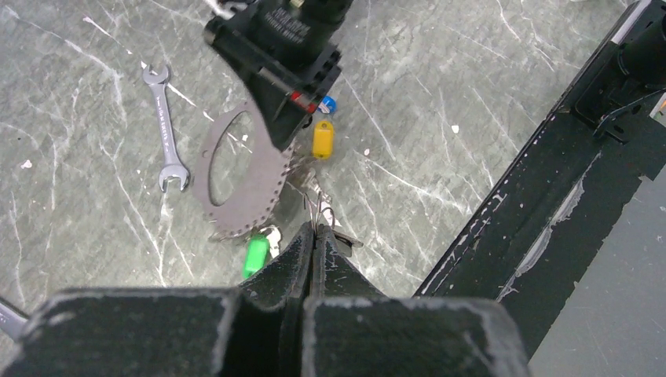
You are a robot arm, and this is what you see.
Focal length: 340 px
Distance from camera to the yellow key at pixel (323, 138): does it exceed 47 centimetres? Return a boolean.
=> False
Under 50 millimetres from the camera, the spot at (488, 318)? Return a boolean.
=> True
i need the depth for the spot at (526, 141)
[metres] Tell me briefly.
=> The range from the camera to the spot at (526, 141) is 0.384 metres.
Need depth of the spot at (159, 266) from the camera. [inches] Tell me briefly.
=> The spot at (159, 266) is at a depth of 14.1 inches.
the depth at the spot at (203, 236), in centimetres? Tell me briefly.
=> From the lens, the spot at (203, 236) is about 36.6 centimetres away.
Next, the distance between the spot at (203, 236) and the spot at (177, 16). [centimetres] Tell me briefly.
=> distance from the spot at (203, 236) to the spot at (177, 16) is roughly 29.6 centimetres
